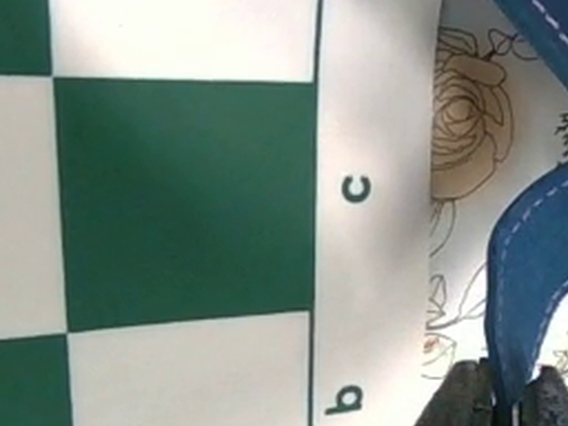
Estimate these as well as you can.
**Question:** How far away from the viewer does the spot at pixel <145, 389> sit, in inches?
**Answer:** About 6.1 in.

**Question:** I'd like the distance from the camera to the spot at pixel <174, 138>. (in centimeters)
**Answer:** Maybe 14.7 cm.

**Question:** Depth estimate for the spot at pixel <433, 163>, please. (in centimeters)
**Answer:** The spot at pixel <433, 163> sits about 16.2 cm away.

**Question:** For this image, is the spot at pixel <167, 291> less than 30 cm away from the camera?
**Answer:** yep

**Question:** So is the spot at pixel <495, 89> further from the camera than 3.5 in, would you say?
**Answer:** yep

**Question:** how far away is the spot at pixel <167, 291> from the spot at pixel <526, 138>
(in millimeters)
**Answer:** Just about 66 mm.

